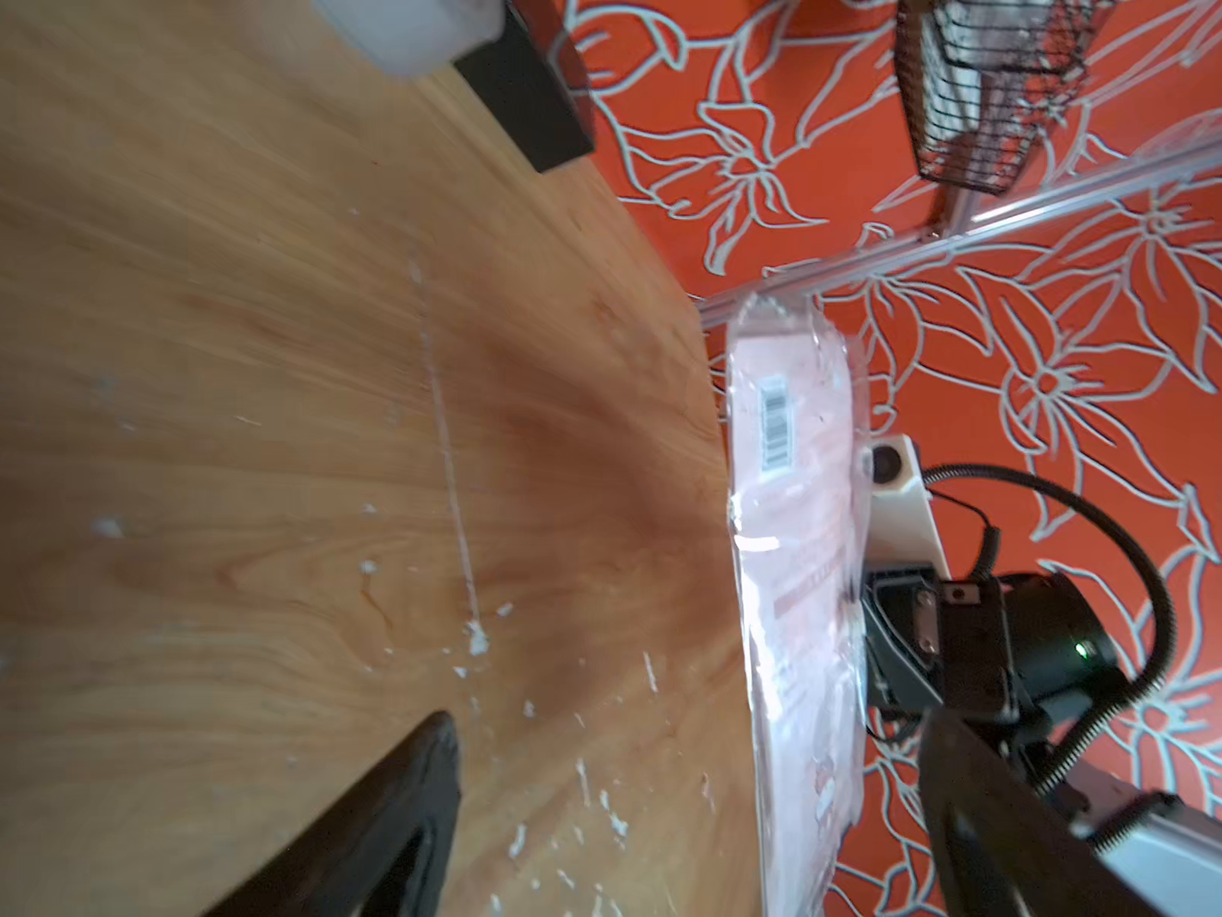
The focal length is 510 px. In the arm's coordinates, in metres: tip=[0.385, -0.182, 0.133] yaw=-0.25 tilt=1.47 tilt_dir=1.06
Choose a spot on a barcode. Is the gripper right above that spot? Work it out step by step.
Barcode: at (776, 425)
Where the gripper would land: (242, 806)
Error right in the image ~ 0.010 m
Error up in the image ~ 0.083 m
Image right, in the arm's axes = (cos(yaw), sin(yaw)) = (cos(-0.25), sin(-0.25)) = (0.969, -0.247)
Image up, in the arm's axes = (-sin(yaw), cos(yaw)) = (0.247, 0.969)
Move = error right * image right + error up * image up = 0.010 * (0.969, -0.247) + 0.083 * (0.247, 0.969) = (0.030, 0.078) m
Goal = tip + move = (0.385, -0.182) + (0.030, 0.078) = (0.415, -0.104) m
Length of the move = sqrt(0.030**2 + 0.078**2) = 0.084 m
Lined up (within 0.02 m)? 0.084 >= 0.02, so no
